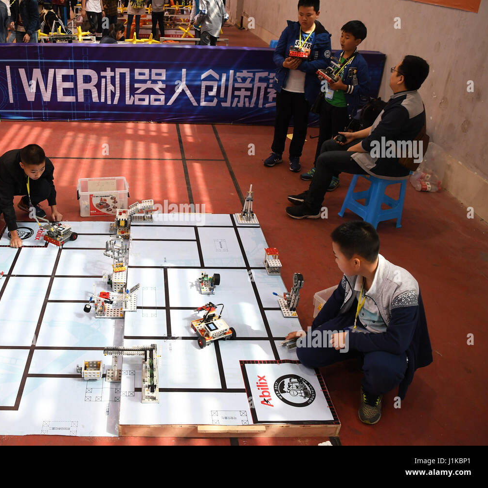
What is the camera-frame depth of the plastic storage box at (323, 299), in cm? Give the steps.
Edges: (337, 285), (313, 318)
True size across the view ~ 36.5 cm
Size in the image = sqrt((337 - 313)**2 + (318 - 285)**2) = 41 px
Focal length ~ 480 px
Distance = focal length * true size / size in the image = 480 * 36.5 / 41 = 427.3 cm
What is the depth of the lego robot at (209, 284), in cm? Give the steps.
Edges: (204, 271), (204, 294)
True size across the view ~ 20.8 cm
Size in the image = 294 - 271 = 23 px
Distance = focal length * true size / size in the image = 480 * 20.8 / 23 = 434.1 cm
